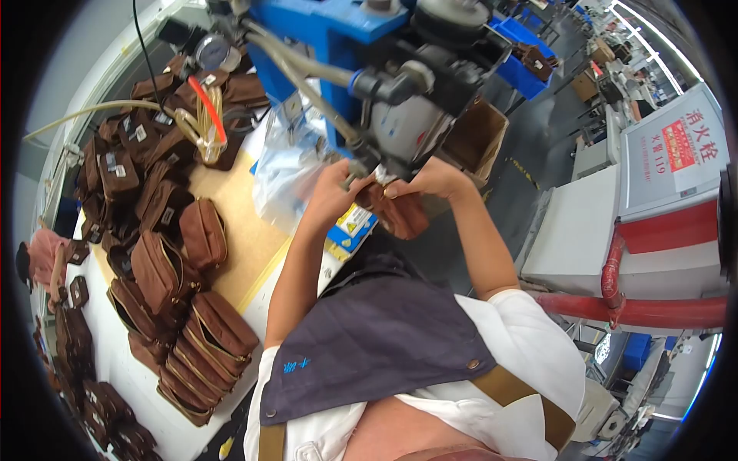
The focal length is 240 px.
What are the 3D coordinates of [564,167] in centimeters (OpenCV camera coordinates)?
(165.6, -48.5, 153.6)

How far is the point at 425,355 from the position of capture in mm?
208

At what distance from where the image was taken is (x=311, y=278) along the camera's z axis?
348mm

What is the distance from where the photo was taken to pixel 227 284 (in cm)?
53.6

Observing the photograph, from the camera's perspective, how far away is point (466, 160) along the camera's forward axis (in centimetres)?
105.4

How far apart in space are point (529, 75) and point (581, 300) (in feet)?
4.085

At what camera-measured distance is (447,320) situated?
24.2cm

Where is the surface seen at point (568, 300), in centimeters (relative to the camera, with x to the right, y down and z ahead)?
(96.7, 38.8, 84.4)

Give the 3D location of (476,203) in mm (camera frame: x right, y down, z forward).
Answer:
(166, -33, 363)

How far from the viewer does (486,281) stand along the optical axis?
367 mm

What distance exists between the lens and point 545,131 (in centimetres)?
161.5

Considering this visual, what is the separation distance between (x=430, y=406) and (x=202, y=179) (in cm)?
74.7

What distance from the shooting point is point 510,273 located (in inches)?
14.03

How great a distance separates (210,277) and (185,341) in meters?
0.194

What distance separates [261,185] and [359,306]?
37.2 cm

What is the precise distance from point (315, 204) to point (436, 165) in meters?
0.188

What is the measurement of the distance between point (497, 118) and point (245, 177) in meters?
0.982

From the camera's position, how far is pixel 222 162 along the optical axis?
0.536m
